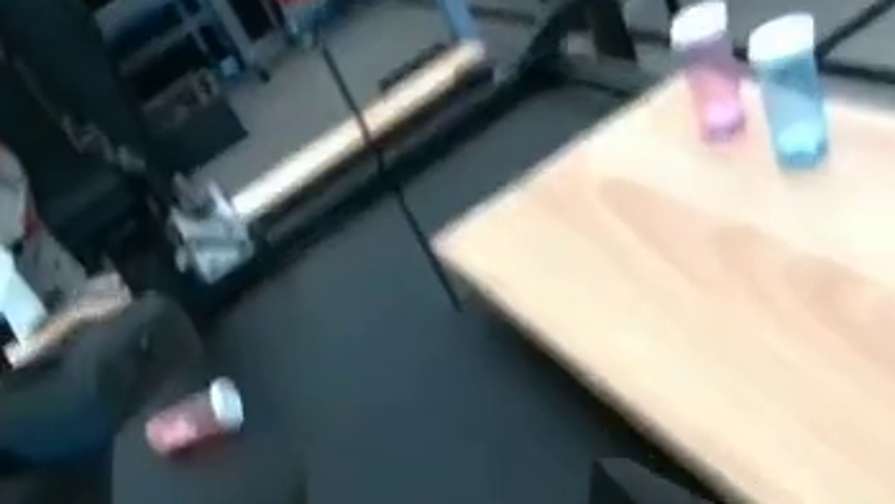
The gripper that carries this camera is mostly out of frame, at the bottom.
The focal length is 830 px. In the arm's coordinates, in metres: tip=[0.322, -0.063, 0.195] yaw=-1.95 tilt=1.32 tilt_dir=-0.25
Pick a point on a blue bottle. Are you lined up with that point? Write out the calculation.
Blue bottle: pixel (791, 85)
Going straight down, the gripper lands: below the picture
Offset right in the picture ≈ 0.140 m
Offset up in the picture ≈ 0.292 m
Picture right, in the arm's axes = (cos(yaw), sin(yaw)) = (cos(-1.95), sin(-1.95)) = (-0.370, -0.929)
Picture up, in the arm's axes = (-sin(yaw), cos(yaw)) = (0.929, -0.370)
Move = offset right × picture right + offset up × picture up = 0.140 × (-0.370, -0.929) + 0.292 × (0.929, -0.370) = (0.219, -0.238) m
New position = tip + move = (0.322, -0.063) + (0.219, -0.238) = (0.541, -0.301) m
Distance to move = √(0.219² + (-0.238)²) = 0.323 m
Lined up (within 0.02 m)? 0.323 ≥ 0.02, so no
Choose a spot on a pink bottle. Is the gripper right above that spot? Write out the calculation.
Pink bottle: pixel (707, 72)
Going straight down, the gripper lands: below the picture
Offset right in the picture ≈ 0.119 m
Offset up in the picture ≈ 0.347 m
Picture right, in the arm's axes = (cos(yaw), sin(yaw)) = (cos(-1.95), sin(-1.95)) = (-0.370, -0.929)
Picture up, in the arm's axes = (-sin(yaw), cos(yaw)) = (0.929, -0.370)
Move = offset right × picture right + offset up × picture up = 0.119 × (-0.370, -0.929) + 0.347 × (0.929, -0.370) = (0.278, -0.239) m
New position = tip + move = (0.322, -0.063) + (0.278, -0.239) = (0.600, -0.302) m
Distance to move = √(0.278² + (-0.239)²) = 0.367 m
Lined up (within 0.02 m)? 0.367 ≥ 0.02, so no
